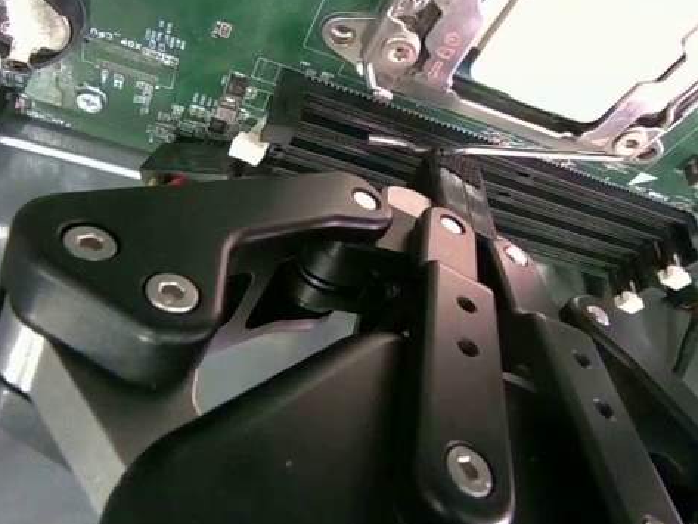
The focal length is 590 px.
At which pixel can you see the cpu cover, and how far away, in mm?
(421, 9), 118 mm

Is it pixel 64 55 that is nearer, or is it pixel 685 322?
pixel 64 55

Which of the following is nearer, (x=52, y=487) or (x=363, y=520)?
(x=363, y=520)

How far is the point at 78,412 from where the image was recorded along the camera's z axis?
0.071 m

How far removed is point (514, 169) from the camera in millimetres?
163

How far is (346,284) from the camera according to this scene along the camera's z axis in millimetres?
115

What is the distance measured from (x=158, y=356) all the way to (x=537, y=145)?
0.120 meters

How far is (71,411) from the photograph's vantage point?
0.072 metres

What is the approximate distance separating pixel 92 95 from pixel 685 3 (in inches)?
5.49

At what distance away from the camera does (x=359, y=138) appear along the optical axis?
0.511 feet

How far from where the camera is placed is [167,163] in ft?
0.484

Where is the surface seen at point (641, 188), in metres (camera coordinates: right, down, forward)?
(0.089, -0.022, 0.171)

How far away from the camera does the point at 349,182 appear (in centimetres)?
11.5

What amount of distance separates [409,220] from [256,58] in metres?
0.055

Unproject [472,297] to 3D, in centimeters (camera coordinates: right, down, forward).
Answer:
(2.1, 0.6, 9.9)

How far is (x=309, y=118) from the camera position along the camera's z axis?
14.7 centimetres

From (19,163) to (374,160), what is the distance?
93mm

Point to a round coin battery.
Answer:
(22, 9)
